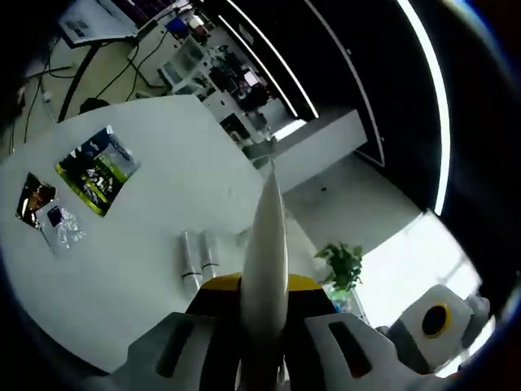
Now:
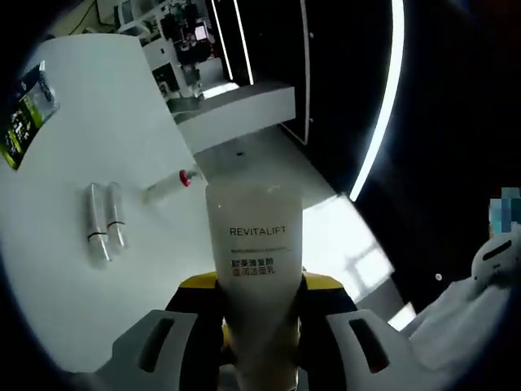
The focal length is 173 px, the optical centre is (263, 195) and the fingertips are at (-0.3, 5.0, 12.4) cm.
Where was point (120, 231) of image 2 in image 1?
[214, 272]
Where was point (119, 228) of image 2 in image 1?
[213, 269]
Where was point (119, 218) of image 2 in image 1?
[213, 260]
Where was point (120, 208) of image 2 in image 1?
[214, 251]
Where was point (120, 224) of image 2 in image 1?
[214, 265]
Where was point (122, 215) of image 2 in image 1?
[216, 258]
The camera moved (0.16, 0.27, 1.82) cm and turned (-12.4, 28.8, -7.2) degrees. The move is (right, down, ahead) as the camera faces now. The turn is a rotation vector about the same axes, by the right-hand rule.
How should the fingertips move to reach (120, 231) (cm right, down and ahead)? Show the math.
Match in image 1: (214, 272)
Lens distortion: too large to triangulate
Estimated depth ≈ 20.6 cm
Right of the camera ≈ -23.5 cm
Down from the camera ≈ 6.0 cm
Offset = (right, down, depth) − fingertips = (-23.5, 6.0, 20.6) − (-0.3, 5.0, 12.4) = (-23.2, 1.0, 8.2) cm
Between the fingers? no
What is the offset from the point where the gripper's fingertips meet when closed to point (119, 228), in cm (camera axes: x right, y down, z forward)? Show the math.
Match in image 1: (213, 269)
Lens distortion: too large to triangulate
Estimated depth ≈ 20.6 cm
Right of the camera ≈ -23.7 cm
Down from the camera ≈ 5.4 cm
Offset = (right, down, depth) − fingertips = (-23.7, 5.4, 20.6) − (-0.3, 5.0, 12.4) = (-23.4, 0.4, 8.2) cm
Between the fingers? no
